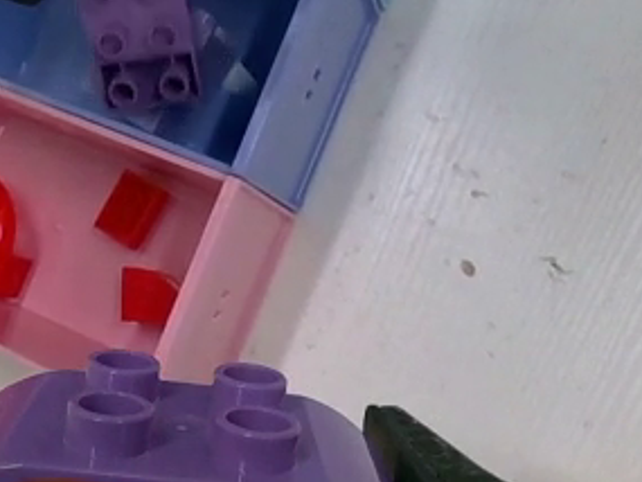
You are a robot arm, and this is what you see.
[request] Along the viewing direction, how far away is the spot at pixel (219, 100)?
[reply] 0.319m.
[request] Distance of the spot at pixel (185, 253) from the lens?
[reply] 0.314m.
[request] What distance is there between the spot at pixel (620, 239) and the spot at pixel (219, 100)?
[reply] 0.142m.
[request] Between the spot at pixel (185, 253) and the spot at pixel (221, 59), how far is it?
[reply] 0.069m.
